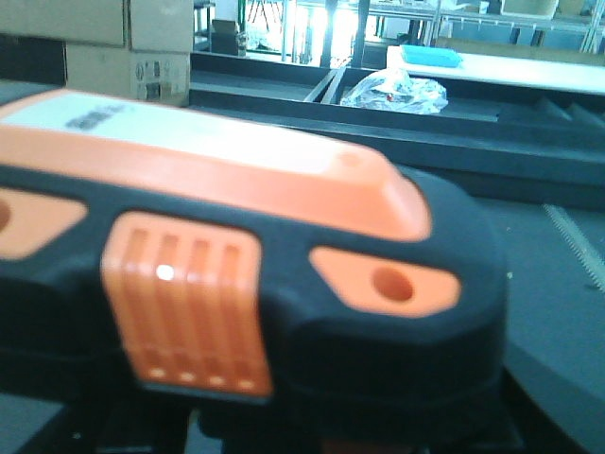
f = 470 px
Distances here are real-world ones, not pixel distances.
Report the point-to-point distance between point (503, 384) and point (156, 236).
62 mm
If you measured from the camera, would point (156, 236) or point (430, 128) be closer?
Point (156, 236)
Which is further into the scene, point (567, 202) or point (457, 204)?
Point (567, 202)
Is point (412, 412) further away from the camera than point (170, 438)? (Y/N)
N
